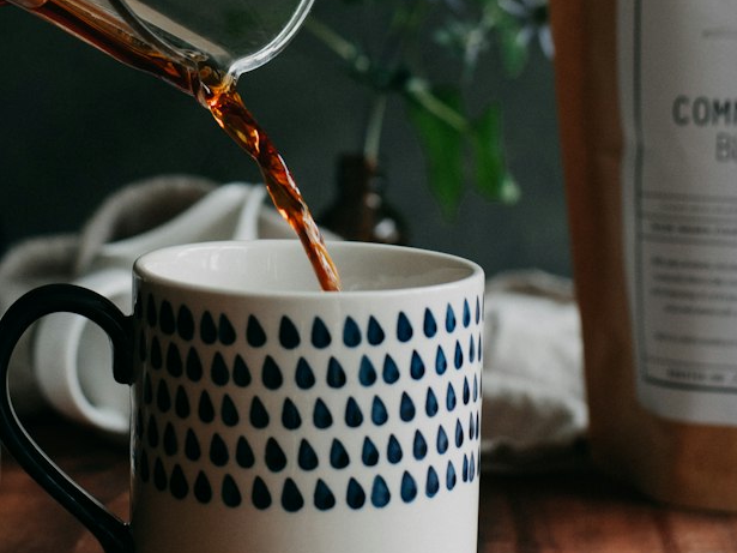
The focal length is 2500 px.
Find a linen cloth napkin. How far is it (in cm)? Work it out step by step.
Position in the image: (243, 214)
Edge pixels: (0, 268), (579, 376)
Size in the image = sqrt((579 - 0)**2 + (376 - 268)**2) = 589 px
True size ~ 18.9 cm
Distance = focal length * true size / size in the image = 2500 * 18.9 / 589 = 80.2 cm
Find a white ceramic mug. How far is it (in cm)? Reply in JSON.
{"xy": [287, 464], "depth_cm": 55.0}
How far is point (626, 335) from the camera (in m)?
0.705
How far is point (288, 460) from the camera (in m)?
0.550
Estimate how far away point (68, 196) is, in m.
0.980
